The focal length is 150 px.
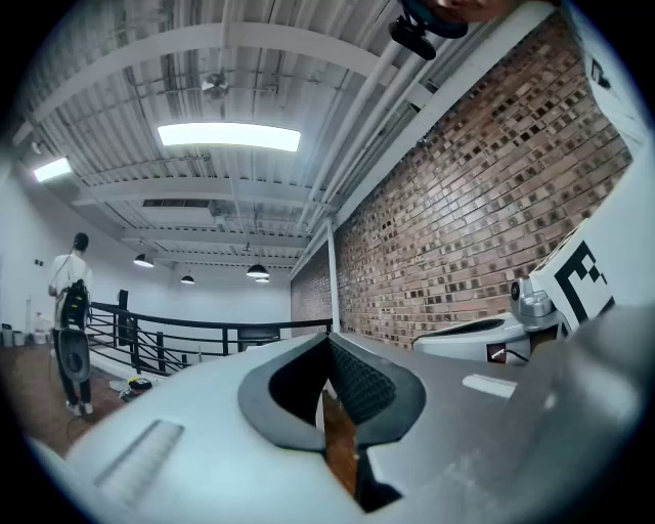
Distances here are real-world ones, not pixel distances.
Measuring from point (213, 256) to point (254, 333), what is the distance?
4181 mm

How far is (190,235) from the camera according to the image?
3.182 m

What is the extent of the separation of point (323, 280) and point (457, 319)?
2493mm

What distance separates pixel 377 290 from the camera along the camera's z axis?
5.093 feet

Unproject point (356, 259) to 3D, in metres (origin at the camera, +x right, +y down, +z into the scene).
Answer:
(0.377, 0.003, 1.975)

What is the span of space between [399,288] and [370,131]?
1.527m

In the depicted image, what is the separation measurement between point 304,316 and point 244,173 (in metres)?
4.007

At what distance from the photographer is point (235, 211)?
2691mm

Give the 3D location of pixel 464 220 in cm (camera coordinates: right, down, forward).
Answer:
(85.1, -24.1, 76.5)

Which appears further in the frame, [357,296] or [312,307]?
[312,307]

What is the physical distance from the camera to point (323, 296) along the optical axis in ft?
10.003

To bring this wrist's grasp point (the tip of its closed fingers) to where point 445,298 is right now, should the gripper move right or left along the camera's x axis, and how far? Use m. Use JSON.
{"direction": "right", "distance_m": 0.782}

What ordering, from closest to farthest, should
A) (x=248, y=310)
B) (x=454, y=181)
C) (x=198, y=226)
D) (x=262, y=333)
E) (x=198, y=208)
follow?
(x=454, y=181)
(x=198, y=208)
(x=198, y=226)
(x=248, y=310)
(x=262, y=333)

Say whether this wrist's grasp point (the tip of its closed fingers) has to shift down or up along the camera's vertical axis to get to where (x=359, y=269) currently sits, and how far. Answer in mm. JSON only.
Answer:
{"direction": "down", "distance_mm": 77}

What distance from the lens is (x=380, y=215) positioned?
1.556 meters

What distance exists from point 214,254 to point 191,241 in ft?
6.495

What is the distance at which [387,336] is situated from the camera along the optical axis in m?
1.347

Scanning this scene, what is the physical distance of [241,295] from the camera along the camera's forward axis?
5678mm

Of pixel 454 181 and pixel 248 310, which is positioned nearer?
pixel 454 181

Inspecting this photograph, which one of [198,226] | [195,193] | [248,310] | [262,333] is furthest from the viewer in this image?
[262,333]

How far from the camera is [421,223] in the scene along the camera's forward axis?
108.5 centimetres

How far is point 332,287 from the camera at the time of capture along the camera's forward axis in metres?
2.215

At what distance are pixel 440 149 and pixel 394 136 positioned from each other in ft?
2.391

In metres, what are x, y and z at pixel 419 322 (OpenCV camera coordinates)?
(0.710, 0.495, 1.049)

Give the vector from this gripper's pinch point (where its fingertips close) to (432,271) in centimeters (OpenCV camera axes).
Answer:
(74.4, 3.7, 87.5)

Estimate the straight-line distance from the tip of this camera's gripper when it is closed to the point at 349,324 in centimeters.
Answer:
210.8

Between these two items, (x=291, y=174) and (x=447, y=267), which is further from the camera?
(x=291, y=174)
